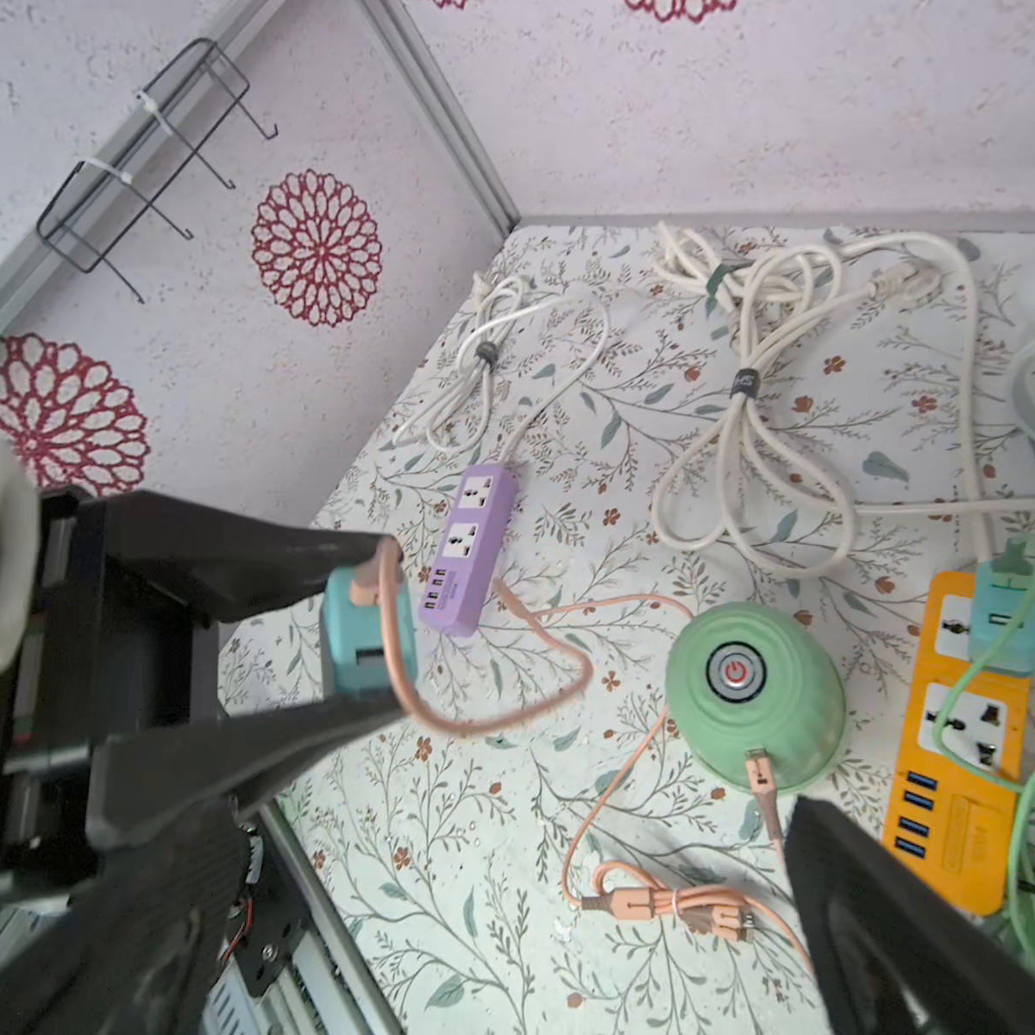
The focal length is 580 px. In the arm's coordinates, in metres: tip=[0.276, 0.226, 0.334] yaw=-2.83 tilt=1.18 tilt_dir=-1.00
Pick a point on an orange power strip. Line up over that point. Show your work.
Orange power strip: pixel (957, 743)
Spot straight below the gripper: (820, 934)
Gap right in the image ≈ 0.092 m
Gap up in the image ≈ 0.074 m
Image right, in the arm's axes = (cos(yaw), sin(yaw)) = (cos(-2.83), sin(-2.83)) = (-0.952, -0.307)
Image up, in the arm's axes = (-sin(yaw), cos(yaw)) = (0.307, -0.952)
Move = gap right × image right + gap up × image up = 0.092 × (-0.952, -0.307) + 0.074 × (0.307, -0.952) = (-0.065, -0.099) m
New position = tip + move = (0.276, 0.226) + (-0.065, -0.099) = (0.211, 0.127) m
Length of the move = √((-0.065)² + (-0.099)²) = 0.118 m
Already lined up (within 0.02 m)? 0.118 ≥ 0.02, so no
